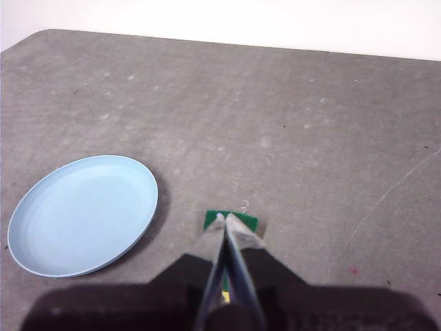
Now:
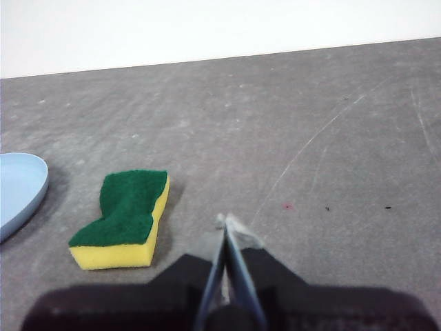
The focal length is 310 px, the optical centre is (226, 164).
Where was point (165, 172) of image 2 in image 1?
[256, 219]
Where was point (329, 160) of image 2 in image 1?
[398, 226]
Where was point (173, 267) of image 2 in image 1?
on the gripper
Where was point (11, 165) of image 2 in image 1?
[122, 167]
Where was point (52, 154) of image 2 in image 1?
[151, 155]
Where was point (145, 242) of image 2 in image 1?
hidden
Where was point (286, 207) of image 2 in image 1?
[354, 272]
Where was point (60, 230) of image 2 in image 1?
[170, 246]
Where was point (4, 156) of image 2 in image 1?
[116, 158]
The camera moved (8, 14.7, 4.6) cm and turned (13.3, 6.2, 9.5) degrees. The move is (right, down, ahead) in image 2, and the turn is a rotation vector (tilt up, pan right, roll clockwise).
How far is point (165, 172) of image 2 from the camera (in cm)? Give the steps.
In image 1: (256, 219)
Lens distortion: small
Corrected for the turn = (256, 219) rotated by (-13.3, -6.2, -9.5) degrees = (239, 294)
Disparity in y = 294 - 172 = 122 px
Pixels from centre = 294 - 164 = 130 px
Depth = (focal length * move down - pixels from centre * move ahead) / disparity = (310 * 14.7 - 130 * 4.6) / 122 = (4557 - 598) / 122 = 3959 / 122 = 32.5 cm
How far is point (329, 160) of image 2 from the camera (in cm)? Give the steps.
In image 1: (398, 226)
Lens distortion: small
Corrected for the turn = (398, 226) rotated by (-13.3, -6.2, -9.5) degrees = (379, 272)
Disparity in y = 272 - 160 = 112 px
Pixels from centre = 272 - 164 = 108 px
Depth = (focal length * move down - pixels from centre * move ahead) / disparity = (310 * 14.7 - 108 * 4.6) / 112 = (4557 - 496.8) / 112 = 4060.2 / 112 = 36.3 cm
